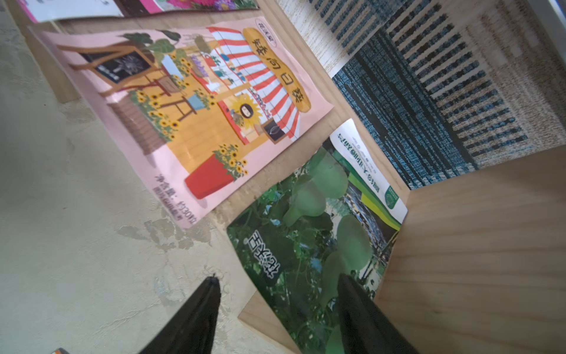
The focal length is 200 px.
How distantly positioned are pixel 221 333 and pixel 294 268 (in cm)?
23.3

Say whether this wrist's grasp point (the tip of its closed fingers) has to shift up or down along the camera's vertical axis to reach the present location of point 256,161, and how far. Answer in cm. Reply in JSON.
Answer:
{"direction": "up", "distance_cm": 6.0}

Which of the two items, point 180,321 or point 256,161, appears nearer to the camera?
point 180,321

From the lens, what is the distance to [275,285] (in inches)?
4.78

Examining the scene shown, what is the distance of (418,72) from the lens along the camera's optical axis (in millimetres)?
312

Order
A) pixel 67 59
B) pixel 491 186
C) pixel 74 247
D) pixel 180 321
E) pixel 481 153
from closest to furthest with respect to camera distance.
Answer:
pixel 180 321 → pixel 67 59 → pixel 491 186 → pixel 74 247 → pixel 481 153

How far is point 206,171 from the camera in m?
0.120

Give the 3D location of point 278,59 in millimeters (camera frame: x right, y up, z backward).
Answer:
(-1, 106, -194)

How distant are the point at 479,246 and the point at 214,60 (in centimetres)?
22.4

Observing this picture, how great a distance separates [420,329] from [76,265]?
0.340 meters

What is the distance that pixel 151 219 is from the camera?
0.924 feet

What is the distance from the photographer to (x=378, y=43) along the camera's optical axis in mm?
322

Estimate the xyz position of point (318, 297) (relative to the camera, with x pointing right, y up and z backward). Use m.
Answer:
(0.026, -0.077, -0.134)

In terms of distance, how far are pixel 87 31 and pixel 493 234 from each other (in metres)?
0.277

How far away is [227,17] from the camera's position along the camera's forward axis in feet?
0.578

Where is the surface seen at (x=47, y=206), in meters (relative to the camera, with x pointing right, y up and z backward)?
(-0.272, -0.034, -0.233)

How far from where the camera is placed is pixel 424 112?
337 mm

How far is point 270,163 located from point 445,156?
369 mm

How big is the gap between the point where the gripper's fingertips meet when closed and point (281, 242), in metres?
0.038

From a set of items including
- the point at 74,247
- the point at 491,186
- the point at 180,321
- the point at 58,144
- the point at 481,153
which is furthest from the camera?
the point at 481,153

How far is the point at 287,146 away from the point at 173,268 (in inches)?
9.43

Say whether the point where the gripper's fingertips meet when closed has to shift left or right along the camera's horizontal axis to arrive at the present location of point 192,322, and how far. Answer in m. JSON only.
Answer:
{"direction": "left", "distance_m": 0.030}

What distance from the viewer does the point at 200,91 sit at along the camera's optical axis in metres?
0.136

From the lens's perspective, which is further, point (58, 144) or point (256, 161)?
point (58, 144)

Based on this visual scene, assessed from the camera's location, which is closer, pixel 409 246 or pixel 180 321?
pixel 180 321

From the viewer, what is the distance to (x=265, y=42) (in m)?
0.192

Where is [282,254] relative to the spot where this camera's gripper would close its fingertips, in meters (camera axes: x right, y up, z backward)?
(0.001, 0.002, -0.035)
